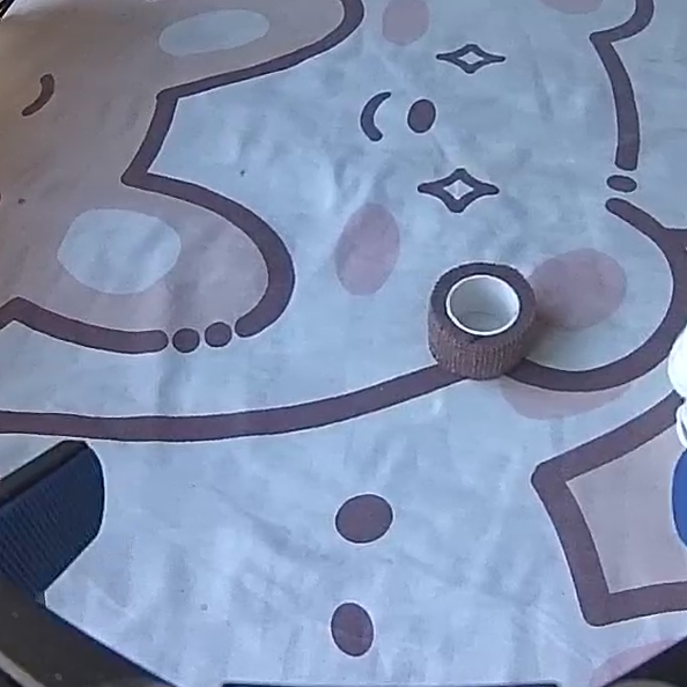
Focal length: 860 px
Prompt: Does the tape have a width larger than 2 centimeters? Return a boolean.
Response: true

Prompt: Depth of the tape from the viewer?
Response: That's 36.2 centimeters.

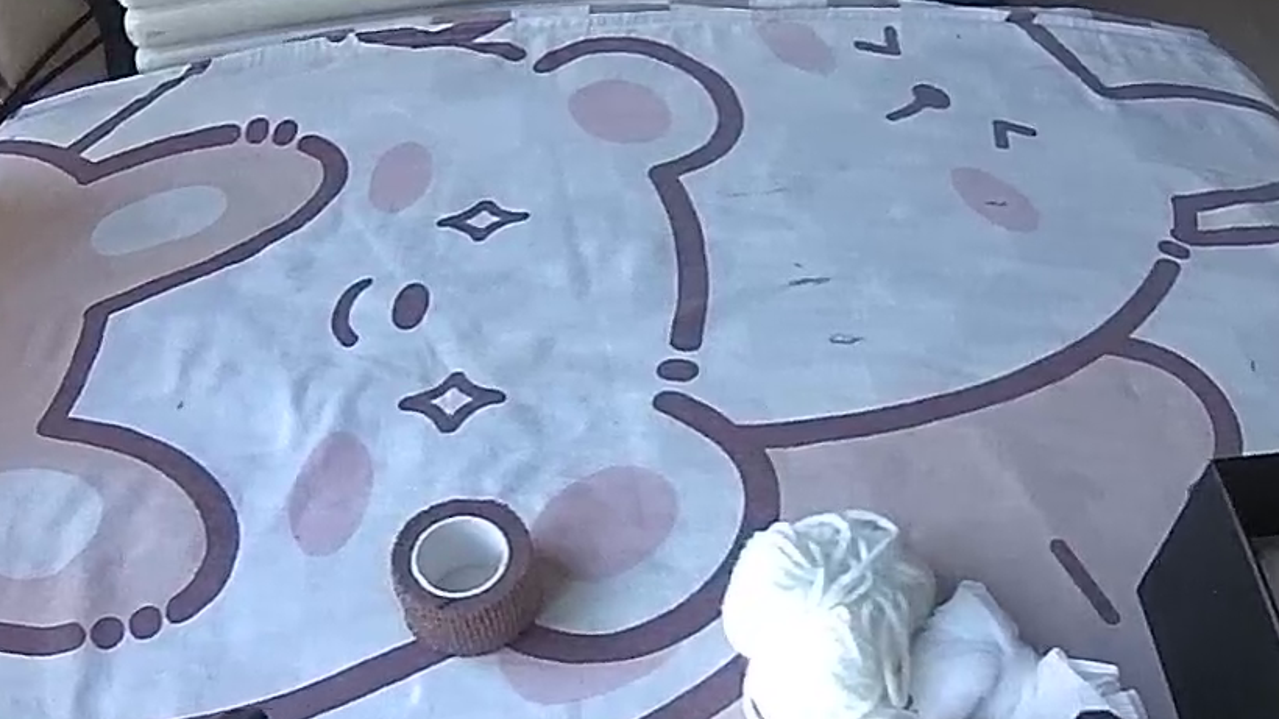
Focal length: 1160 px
Prompt: Depth of the tape from the viewer?
Response: That's 35.9 centimeters.

